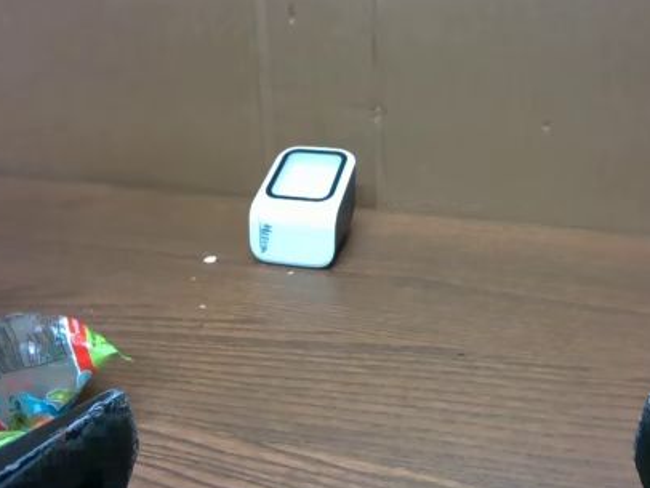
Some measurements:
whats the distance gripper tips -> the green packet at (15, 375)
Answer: 31.0 cm
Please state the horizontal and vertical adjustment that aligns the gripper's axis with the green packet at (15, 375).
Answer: left 22.1 cm, then down 13.6 cm
